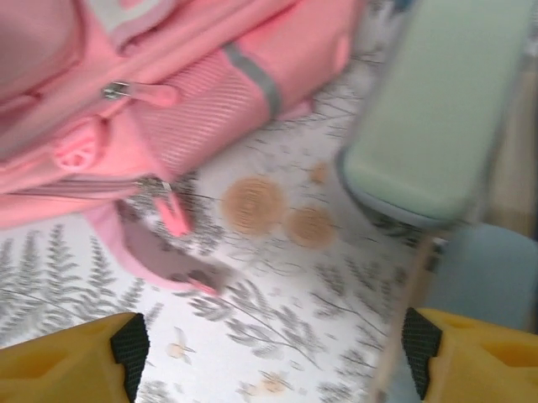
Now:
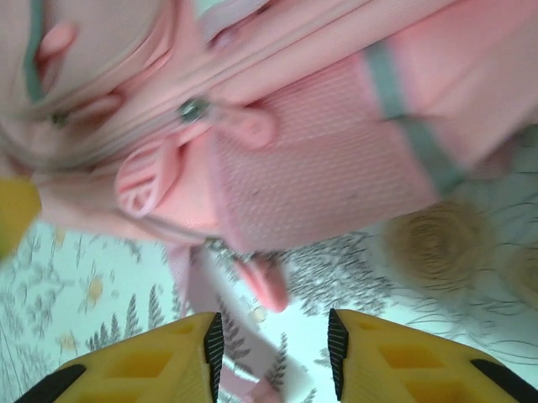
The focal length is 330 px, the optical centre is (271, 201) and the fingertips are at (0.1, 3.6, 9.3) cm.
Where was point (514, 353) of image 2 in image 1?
[284, 269]
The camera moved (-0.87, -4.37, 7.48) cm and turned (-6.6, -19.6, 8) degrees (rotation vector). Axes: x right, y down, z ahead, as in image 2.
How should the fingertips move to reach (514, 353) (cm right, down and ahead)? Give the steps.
Same point in image 1: (284, 269)
Lens distortion: small
With the camera's turn undone = (284, 269) rotated by (6.6, 19.6, -8) degrees = (409, 223)
Parallax in y = 223 - 353 = -130 px
Pixels from centre = 223 - 201 = 22 px
Depth = (focal length × move down - pixels from centre × move ahead) / parallax = (330 × (-4.37) - 22 × 7.48) / (-130) = (-1442.1 - 164.56) / (-130) = -1606.66 / (-130) = 12.4 cm
Right of the camera ≈ 9.3 cm
Down from the camera ≈ 5.8 cm
Offset = (right, down, depth) - fingertips = (9.3, 5.8, 12.4) - (0.1, 3.6, 9.3) = (9.2, 2.2, 3.1) cm
Between the fingers? no
